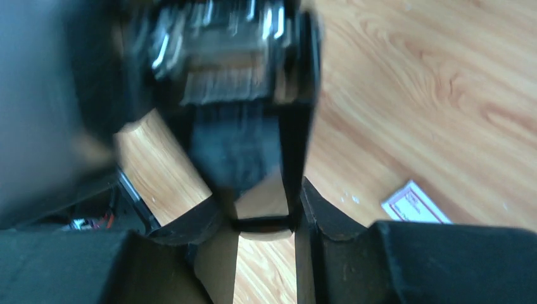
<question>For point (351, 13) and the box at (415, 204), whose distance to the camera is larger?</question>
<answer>Point (351, 13).</answer>
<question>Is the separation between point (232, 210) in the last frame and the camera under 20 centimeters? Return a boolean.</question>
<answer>True</answer>
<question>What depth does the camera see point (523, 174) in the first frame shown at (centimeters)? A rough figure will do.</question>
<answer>24 centimeters.</answer>
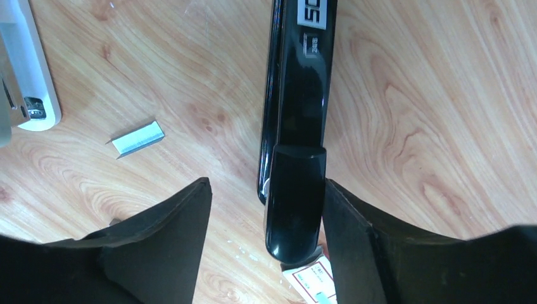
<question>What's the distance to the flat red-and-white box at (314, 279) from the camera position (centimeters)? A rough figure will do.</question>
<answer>23 centimeters.</answer>
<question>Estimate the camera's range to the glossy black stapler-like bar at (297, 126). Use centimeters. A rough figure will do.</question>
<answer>13 centimeters.</answer>
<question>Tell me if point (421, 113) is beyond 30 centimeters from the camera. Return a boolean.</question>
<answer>False</answer>
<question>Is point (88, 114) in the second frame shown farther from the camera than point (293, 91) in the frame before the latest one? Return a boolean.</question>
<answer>True</answer>
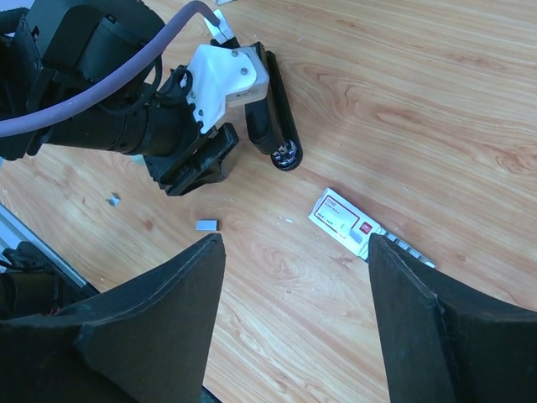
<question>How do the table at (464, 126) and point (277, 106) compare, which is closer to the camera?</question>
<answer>The table at (464, 126).</answer>
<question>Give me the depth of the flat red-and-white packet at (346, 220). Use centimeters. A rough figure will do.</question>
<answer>36 centimeters.</answer>
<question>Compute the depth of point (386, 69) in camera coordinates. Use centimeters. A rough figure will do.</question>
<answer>38 centimeters.</answer>
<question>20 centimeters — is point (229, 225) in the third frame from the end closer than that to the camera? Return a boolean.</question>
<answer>True</answer>
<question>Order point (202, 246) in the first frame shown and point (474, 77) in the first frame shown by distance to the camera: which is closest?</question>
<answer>Point (202, 246) in the first frame shown.</answer>
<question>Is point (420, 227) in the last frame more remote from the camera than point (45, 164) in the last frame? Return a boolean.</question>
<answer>False</answer>
